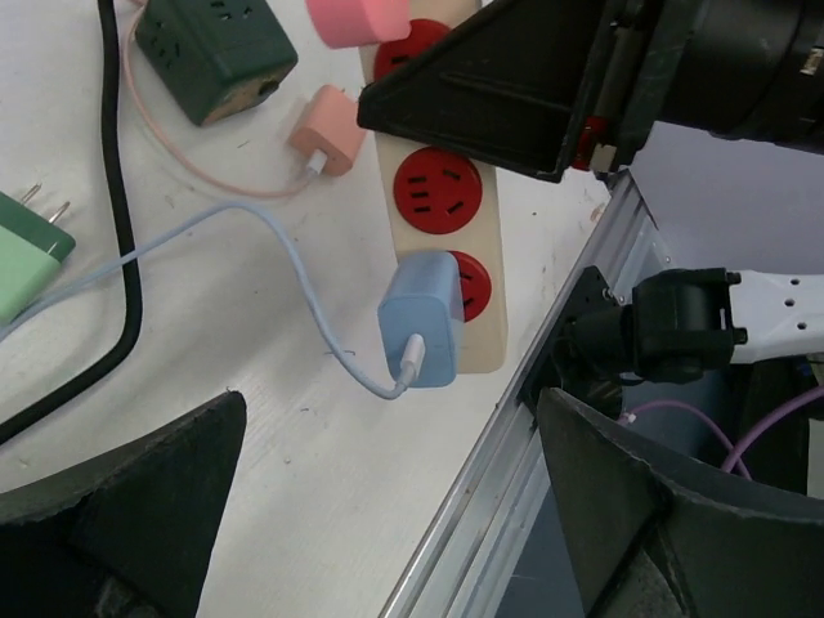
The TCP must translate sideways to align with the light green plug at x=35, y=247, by 15.4 centimetres to the left.
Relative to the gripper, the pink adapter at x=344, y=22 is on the left.
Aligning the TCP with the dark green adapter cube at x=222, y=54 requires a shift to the left.
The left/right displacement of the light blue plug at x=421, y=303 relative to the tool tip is 0.9 centimetres to the right.
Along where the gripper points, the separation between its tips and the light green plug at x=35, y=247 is 8.0 centimetres.
